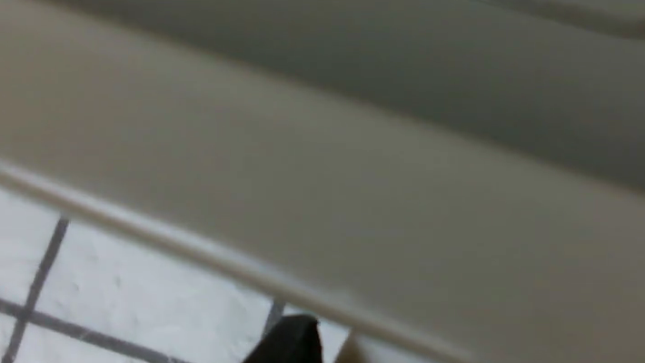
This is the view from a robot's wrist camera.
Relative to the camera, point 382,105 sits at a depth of 0.15 metres.
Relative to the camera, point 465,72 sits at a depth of 0.15 metres.
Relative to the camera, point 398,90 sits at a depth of 0.15 metres.
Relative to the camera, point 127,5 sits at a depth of 0.17 metres.
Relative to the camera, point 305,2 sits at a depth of 0.16 metres.
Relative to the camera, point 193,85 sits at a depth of 0.06 metres.
